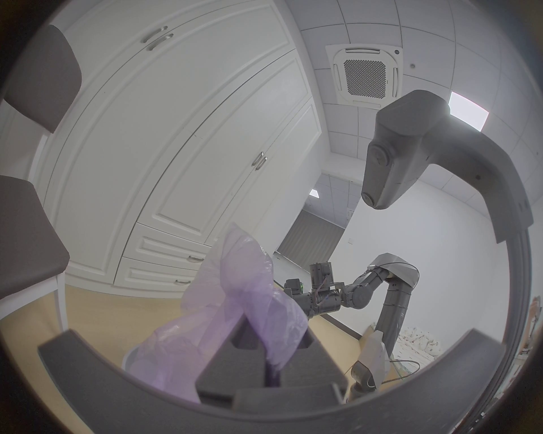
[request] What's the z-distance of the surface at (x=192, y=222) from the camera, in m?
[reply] 0.704 m.
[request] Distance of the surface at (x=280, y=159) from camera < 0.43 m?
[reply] No.
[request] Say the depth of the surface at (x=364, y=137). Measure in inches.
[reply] 78.5 in.
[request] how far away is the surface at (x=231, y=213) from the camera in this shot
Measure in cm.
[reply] 88.7 cm.
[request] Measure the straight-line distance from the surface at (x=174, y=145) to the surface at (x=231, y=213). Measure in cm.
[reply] 50.2 cm.
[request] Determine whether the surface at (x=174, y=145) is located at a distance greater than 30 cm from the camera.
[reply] Yes.
